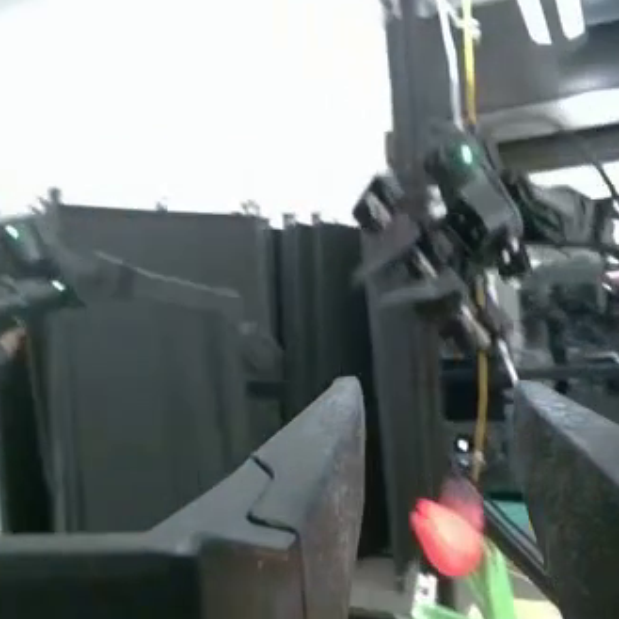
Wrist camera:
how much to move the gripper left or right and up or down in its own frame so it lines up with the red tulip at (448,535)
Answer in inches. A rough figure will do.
right 1, down 8

